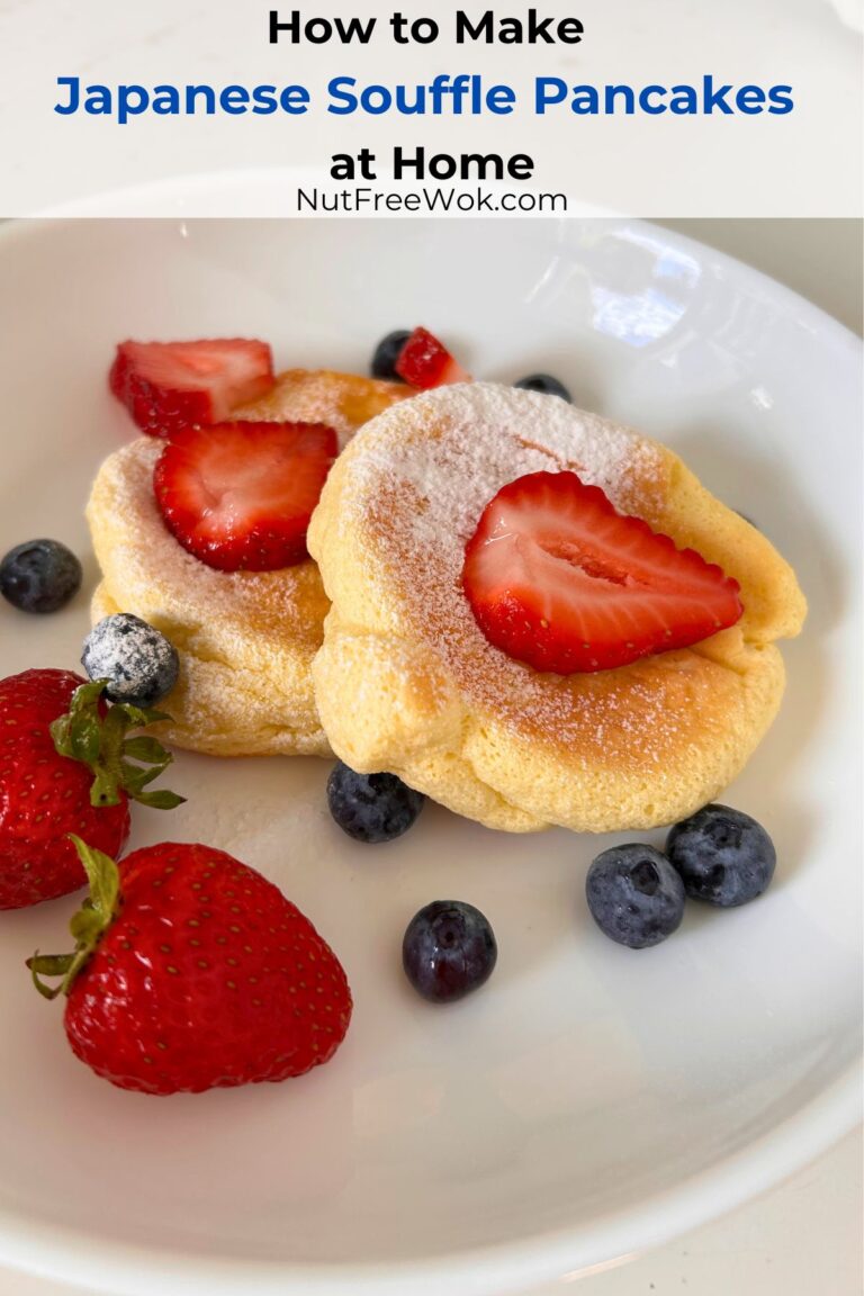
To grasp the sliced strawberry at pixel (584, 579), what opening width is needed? About 3.0 cm.
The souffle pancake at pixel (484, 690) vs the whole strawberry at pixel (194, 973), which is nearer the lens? The whole strawberry.
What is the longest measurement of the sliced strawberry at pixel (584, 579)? About 4.6 cm.
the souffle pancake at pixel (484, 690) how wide About 8.3 cm.
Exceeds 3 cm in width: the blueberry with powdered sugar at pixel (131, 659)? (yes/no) No.
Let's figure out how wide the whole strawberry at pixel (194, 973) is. About 3.5 cm.
